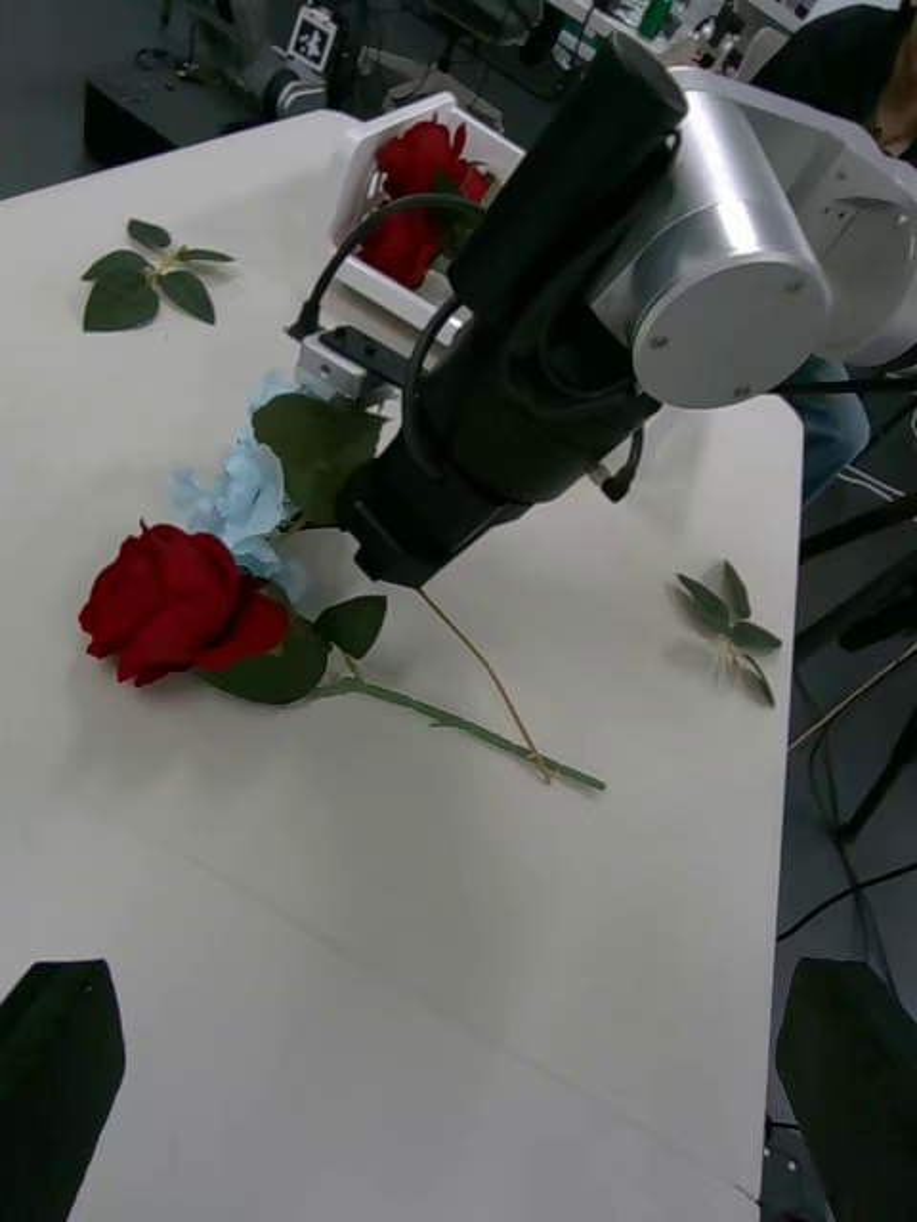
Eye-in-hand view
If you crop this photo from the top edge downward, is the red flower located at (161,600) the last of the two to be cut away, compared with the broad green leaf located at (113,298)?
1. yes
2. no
1
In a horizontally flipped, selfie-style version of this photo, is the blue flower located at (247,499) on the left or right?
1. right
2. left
1
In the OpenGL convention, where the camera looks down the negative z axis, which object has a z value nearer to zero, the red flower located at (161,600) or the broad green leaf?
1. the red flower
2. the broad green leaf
1
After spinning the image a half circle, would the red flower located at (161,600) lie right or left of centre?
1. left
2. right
2
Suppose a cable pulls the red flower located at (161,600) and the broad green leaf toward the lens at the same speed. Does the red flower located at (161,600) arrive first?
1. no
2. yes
2
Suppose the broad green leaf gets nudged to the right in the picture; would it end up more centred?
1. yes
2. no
1
